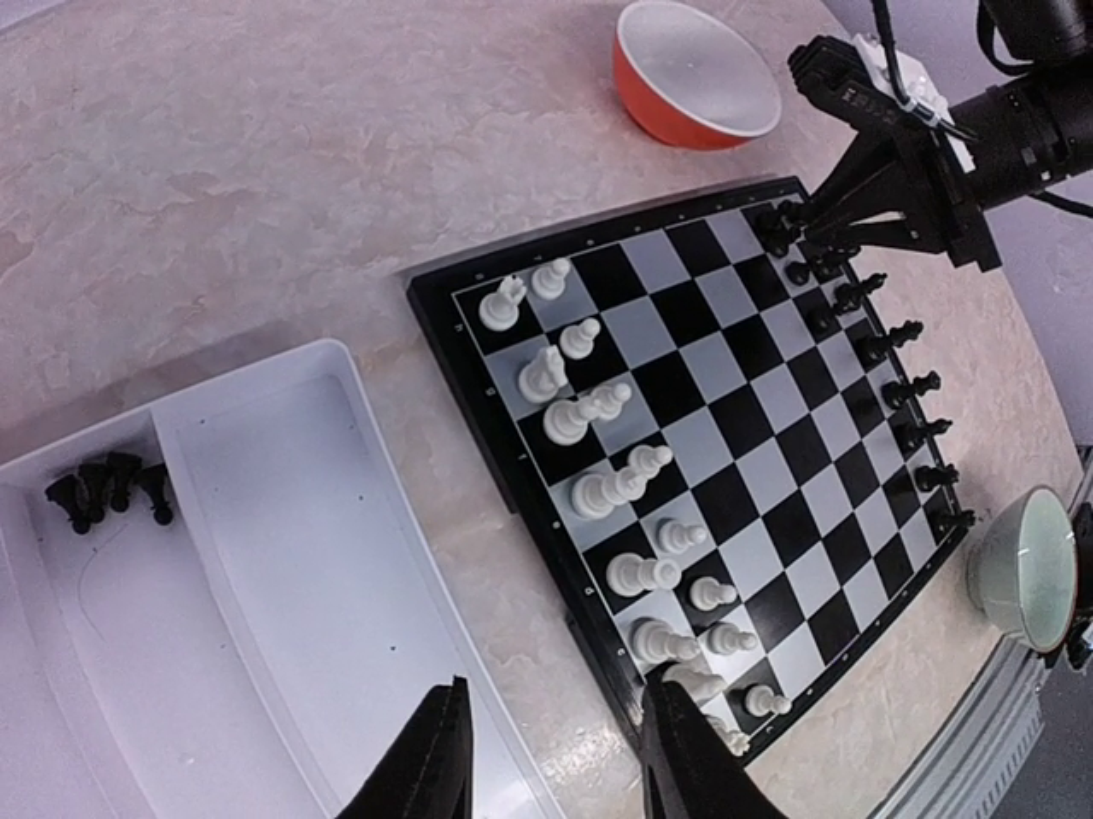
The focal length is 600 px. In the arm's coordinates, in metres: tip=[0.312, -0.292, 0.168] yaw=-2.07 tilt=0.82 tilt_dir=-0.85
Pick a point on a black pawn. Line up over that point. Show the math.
Black pawn: pixel (62, 493)
Where the gripper would land: (425, 640)
Offset right in the image ≈ -0.158 m
Offset up in the image ≈ 0.048 m
Image right, in the arm's axes = (cos(yaw), sin(yaw)) = (cos(-2.07), sin(-2.07)) = (-0.479, -0.878)
Image up, in the arm's axes = (-sin(yaw), cos(yaw)) = (0.878, -0.479)
Move = offset right × image right + offset up × image up = -0.158 × (-0.479, -0.878) + 0.048 × (0.878, -0.479) = (0.118, 0.116) m
New position = tip + move = (0.312, -0.292) + (0.118, 0.116) = (0.430, -0.176) m
Distance to move = √(0.118² + 0.116²) = 0.165 m
Lined up before the move (within 0.02 m)? 0.165 ≥ 0.02, so no
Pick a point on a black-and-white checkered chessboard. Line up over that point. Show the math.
Black-and-white checkered chessboard: pixel (772, 417)
Where the gripper would land: (425, 640)
Offset right in the image ≈ 0.178 m
Offset up in the image ≈ 0.105 m
Image right, in the arm's axes = (cos(yaw), sin(yaw)) = (cos(-2.07), sin(-2.07)) = (-0.479, -0.878)
Image up, in the arm's axes = (-sin(yaw), cos(yaw)) = (0.878, -0.479)
Move = offset right × image right + offset up × image up = 0.178 × (-0.479, -0.878) + 0.105 × (0.878, -0.479) = (0.007, -0.207) m
New position = tip + move = (0.312, -0.292) + (0.007, -0.207) = (0.319, -0.499) m
Distance to move = √(0.007² + (-0.207)²) = 0.207 m
Lined up before the move (within 0.02 m)? 0.207 ≥ 0.02, so no
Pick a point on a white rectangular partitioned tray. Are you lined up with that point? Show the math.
White rectangular partitioned tray: pixel (229, 661)
Where the gripper would land: (425, 640)
Offset right in the image ≈ -0.082 m
Offset up in the image ≈ -0.013 m
Image right, in the arm's axes = (cos(yaw), sin(yaw)) = (cos(-2.07), sin(-2.07)) = (-0.479, -0.878)
Image up, in the arm's axes = (-sin(yaw), cos(yaw)) = (0.878, -0.479)
Move = offset right × image right + offset up × image up = -0.082 × (-0.479, -0.878) + (-0.013) × (0.878, -0.479) = (0.028, 0.078) m
New position = tip + move = (0.312, -0.292) + (0.028, 0.078) = (0.340, -0.214) m
Distance to move = √(0.028² + 0.078²) = 0.083 m
Lined up (within 0.02 m)? 0.083 ≥ 0.02, so no
